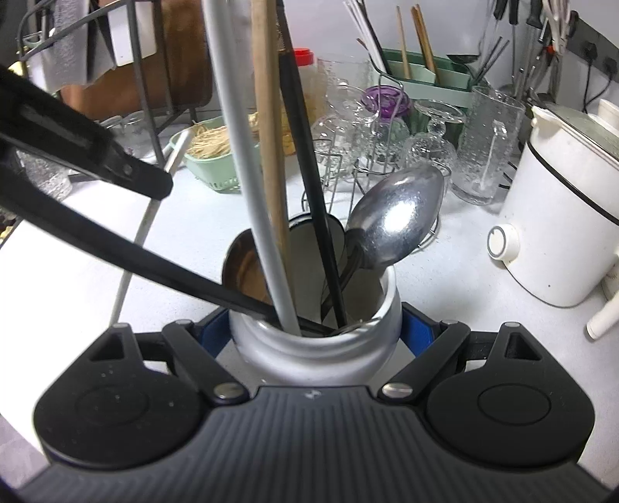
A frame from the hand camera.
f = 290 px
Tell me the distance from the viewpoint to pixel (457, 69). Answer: 36.9 cm
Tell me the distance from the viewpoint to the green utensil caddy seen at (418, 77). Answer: 35.6 cm
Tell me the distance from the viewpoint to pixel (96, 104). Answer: 39.8 cm
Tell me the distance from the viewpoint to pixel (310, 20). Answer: 37.3 cm
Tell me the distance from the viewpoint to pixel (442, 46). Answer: 37.3 cm
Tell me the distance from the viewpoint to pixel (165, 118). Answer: 39.5 cm
